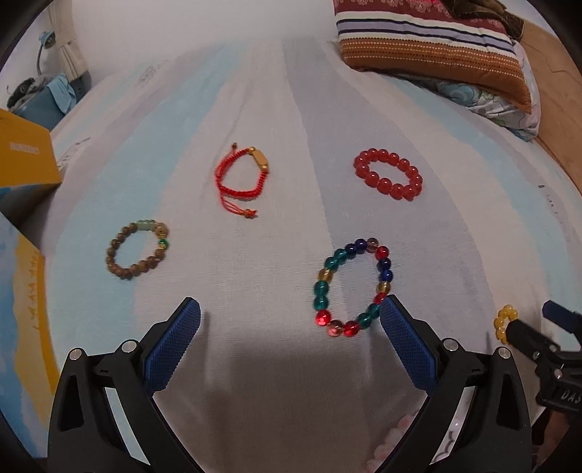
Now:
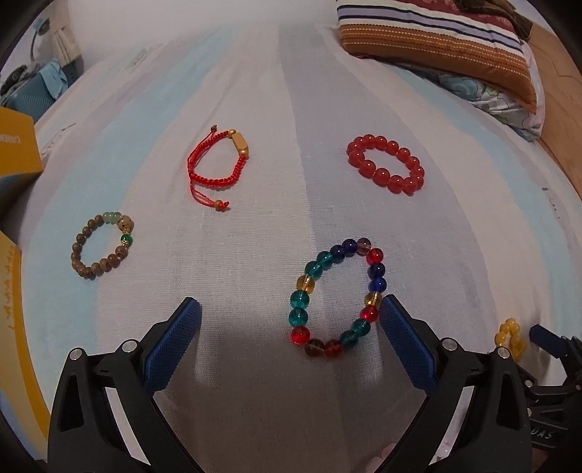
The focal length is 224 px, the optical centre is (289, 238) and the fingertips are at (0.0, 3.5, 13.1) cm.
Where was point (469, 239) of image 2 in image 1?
[465, 237]
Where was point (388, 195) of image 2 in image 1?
[391, 201]
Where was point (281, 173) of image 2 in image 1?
[299, 185]
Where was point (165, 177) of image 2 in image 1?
[195, 188]
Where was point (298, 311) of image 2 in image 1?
[320, 298]
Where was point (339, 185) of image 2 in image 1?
[349, 194]
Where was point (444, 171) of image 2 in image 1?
[441, 177]
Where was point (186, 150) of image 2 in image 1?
[211, 164]
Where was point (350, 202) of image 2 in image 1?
[359, 208]
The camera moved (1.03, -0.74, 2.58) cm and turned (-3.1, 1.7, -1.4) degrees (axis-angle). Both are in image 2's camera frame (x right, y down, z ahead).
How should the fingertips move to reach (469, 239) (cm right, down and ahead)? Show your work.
Match in image 1: (465, 237)
Lens distortion: too large to triangulate
Depth by eye ~ 14.2 cm
Right of the camera ~ 15.0 cm
Down from the camera ~ 0.1 cm
Offset = (right, down, depth) - fingertips = (15.0, 0.1, 14.2) - (0.0, 3.5, 13.1) = (15.0, -3.4, 1.1) cm
Would closing now pinch that exact spot? no
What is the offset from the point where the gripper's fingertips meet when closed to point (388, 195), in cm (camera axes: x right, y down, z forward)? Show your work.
Match in image 1: (391, 201)
Lens distortion: small
With the camera's turn undone = (391, 201) rotated by (3.1, -1.7, 1.4) degrees = (385, 191)
Parallax in y = 191 - 195 = -4 px, too small to triangulate
Depth by eye ~ 15.9 cm
Right of the camera ~ 7.7 cm
Down from the camera ~ -3.3 cm
Offset = (right, down, depth) - fingertips = (7.7, -3.3, 15.9) - (0.0, 3.5, 13.1) = (7.7, -6.8, 2.8) cm
Would closing now pinch that exact spot? no
